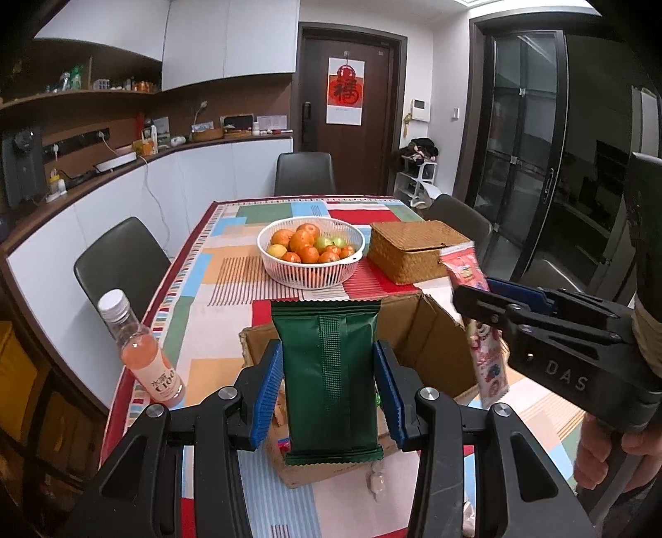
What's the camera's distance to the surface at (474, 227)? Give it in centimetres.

~75.4 cm

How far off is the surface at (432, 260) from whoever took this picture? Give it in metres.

~0.576 m

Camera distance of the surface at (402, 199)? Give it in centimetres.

~222.1 cm

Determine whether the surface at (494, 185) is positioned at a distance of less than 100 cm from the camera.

nope

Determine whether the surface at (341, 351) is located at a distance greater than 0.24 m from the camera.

nope

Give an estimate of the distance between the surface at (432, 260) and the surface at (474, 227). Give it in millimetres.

~334 mm

